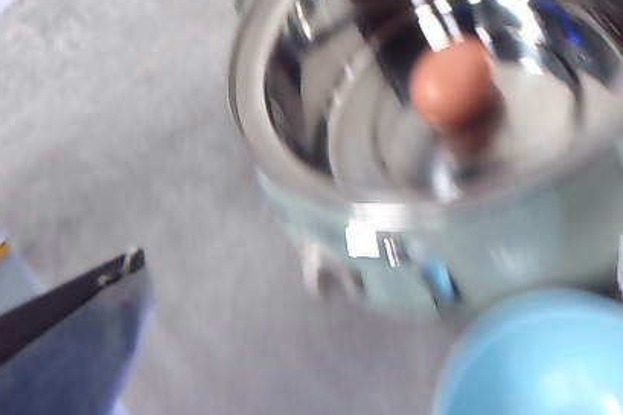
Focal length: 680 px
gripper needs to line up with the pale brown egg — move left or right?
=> Right
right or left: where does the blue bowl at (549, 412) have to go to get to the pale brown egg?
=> Left
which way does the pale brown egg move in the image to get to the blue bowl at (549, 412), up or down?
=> Down
